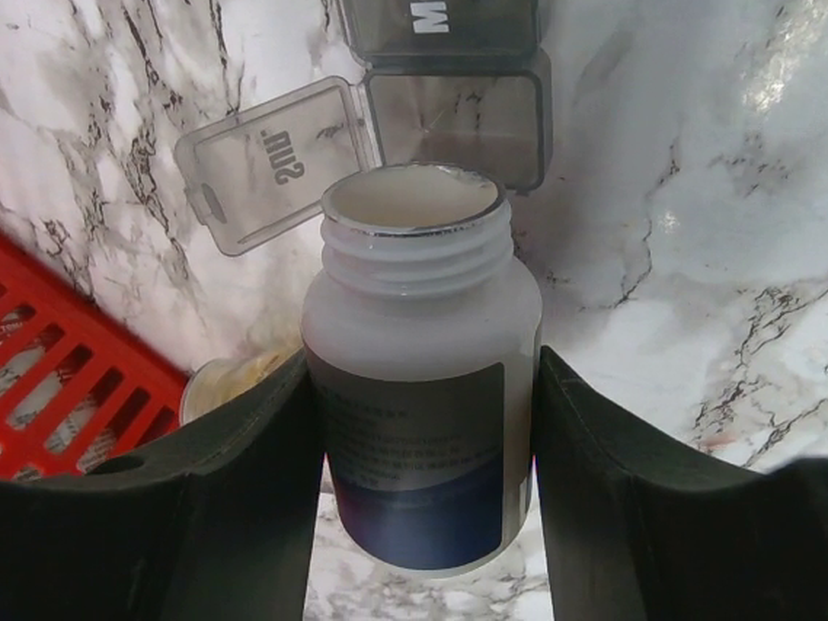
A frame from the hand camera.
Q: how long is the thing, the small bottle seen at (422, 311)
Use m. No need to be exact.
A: approximately 0.09 meters
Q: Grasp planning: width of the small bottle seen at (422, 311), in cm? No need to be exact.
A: approximately 4 centimeters
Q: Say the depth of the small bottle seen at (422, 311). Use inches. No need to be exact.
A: approximately 4 inches
